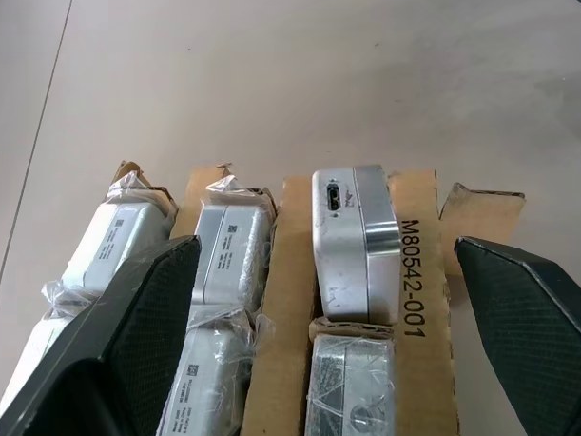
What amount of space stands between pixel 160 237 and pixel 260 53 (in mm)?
171

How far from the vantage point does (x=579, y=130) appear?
0.623 feet

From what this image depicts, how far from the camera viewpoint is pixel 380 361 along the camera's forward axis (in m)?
0.101

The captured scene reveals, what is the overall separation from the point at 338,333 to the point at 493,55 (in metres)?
0.213

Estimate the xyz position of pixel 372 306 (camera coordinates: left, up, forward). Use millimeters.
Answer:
(-24, -26, 109)

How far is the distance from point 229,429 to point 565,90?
0.238 m

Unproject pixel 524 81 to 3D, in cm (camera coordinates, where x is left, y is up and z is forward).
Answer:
(-13.5, 7.9, 21.5)

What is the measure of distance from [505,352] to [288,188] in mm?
98

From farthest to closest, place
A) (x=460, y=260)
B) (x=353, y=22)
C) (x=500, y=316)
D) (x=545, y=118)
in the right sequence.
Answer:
1. (x=353, y=22)
2. (x=545, y=118)
3. (x=460, y=260)
4. (x=500, y=316)

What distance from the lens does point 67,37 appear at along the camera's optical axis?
31.5 cm

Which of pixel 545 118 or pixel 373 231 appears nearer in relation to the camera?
pixel 373 231

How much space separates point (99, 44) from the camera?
0.991ft

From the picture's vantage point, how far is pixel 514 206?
12.4 centimetres

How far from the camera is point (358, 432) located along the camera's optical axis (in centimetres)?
9.1

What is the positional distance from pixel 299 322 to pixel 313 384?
0.022 metres

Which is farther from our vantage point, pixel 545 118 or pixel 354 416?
pixel 545 118

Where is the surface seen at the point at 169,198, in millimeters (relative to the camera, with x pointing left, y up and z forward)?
(50, 8, 154)

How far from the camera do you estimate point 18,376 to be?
0.113m

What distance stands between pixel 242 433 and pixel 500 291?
0.256 ft

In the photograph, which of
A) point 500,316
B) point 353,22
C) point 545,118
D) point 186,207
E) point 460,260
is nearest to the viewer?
point 500,316

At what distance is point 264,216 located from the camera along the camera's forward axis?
13.6 cm

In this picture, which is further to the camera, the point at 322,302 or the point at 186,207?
the point at 186,207

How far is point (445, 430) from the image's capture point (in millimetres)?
99
